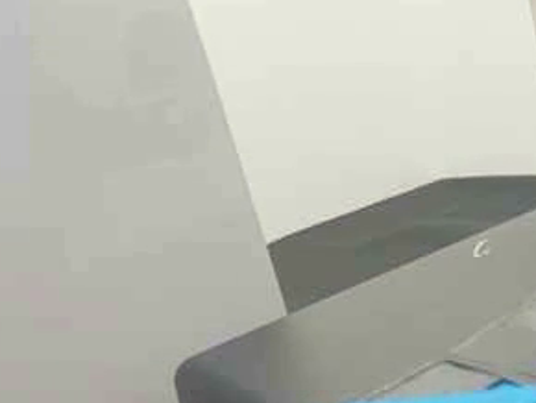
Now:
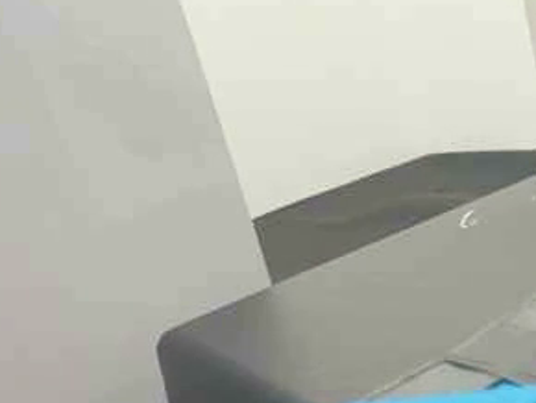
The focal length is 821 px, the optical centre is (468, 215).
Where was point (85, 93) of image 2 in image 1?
[107, 126]
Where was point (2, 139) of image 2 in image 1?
[26, 172]
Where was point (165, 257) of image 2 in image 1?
[183, 287]
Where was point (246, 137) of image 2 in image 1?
[261, 164]
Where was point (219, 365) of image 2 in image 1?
[235, 394]
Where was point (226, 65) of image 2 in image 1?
[242, 93]
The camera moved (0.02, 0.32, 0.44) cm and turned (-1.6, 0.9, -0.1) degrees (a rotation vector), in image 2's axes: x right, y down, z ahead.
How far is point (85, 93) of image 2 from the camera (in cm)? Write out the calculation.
Same point in image 1: (107, 126)
Lens distortion: too large to triangulate
Estimated depth ≈ 37.5 cm
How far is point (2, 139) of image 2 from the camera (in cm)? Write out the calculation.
Same point in image 1: (26, 172)
Lens distortion: too large to triangulate
Estimated depth ≈ 34.9 cm
